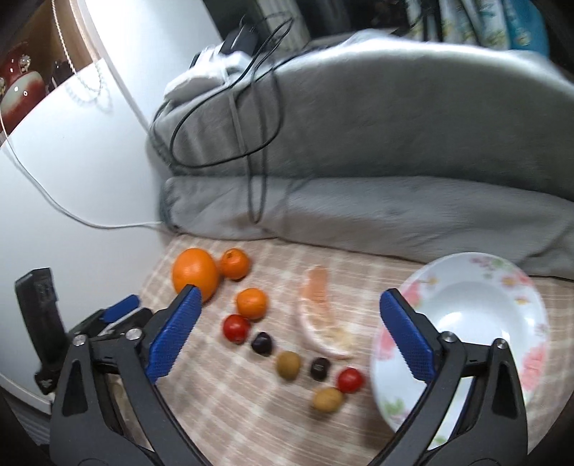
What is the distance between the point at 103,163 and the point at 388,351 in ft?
1.532

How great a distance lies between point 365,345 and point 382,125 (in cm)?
20.3

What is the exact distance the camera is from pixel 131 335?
0.199ft

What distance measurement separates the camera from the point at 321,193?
232mm

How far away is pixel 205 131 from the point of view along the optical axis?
275 mm

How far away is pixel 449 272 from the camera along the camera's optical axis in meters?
0.160

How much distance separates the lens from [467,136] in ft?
0.439

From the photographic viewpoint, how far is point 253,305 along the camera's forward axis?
0.710 feet

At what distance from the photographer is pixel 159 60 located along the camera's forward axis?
29.7 cm

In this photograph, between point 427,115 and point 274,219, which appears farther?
point 274,219

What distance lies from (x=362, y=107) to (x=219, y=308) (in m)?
0.275

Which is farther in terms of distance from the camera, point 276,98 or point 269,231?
point 269,231

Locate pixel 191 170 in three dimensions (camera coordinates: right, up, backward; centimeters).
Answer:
(-17.4, 10.1, -36.1)

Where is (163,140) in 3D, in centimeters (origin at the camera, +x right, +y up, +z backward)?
(-21.9, 15.0, -32.2)

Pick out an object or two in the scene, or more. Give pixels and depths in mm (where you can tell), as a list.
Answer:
- smaller mandarin (252, 303): 217 mm
- peeled segment (319, 315): 194 mm
- flowered plate (502, 287)

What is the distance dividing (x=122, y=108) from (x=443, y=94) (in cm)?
46.8

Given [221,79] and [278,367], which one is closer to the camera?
[278,367]

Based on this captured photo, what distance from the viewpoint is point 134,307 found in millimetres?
213
